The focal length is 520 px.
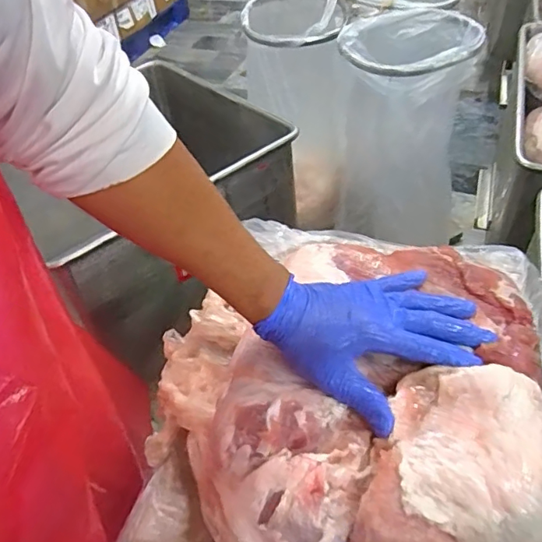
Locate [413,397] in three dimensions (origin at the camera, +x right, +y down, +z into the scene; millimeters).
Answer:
(114, 100, 431)

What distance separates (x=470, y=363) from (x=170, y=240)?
0.861 ft

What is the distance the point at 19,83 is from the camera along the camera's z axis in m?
0.286

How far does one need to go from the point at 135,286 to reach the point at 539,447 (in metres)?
0.890

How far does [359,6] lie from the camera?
1388 millimetres

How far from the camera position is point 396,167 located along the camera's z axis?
1473mm

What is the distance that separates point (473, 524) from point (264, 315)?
0.694 ft

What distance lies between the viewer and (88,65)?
0.312 meters

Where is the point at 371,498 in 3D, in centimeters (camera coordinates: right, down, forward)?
(7.2, 16.2, 39.1)

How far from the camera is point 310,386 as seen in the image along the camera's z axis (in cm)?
46.1

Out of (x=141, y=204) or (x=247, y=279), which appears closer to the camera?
(x=141, y=204)

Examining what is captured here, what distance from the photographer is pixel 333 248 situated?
1.886 ft

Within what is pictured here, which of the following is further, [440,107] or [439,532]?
[440,107]

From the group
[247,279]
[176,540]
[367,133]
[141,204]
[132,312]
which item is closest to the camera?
[141,204]

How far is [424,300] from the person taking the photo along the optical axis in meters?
0.476

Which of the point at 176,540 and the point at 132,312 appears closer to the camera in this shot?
the point at 176,540

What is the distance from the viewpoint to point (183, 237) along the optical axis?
396mm

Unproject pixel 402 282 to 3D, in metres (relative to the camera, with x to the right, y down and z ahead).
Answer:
(0.124, 0.010, 0.501)

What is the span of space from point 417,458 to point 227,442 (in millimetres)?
152

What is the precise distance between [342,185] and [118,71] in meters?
1.365

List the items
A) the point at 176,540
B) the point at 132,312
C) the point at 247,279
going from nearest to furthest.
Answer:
the point at 247,279 → the point at 176,540 → the point at 132,312

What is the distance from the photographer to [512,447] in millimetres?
397

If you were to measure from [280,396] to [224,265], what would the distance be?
0.422 ft
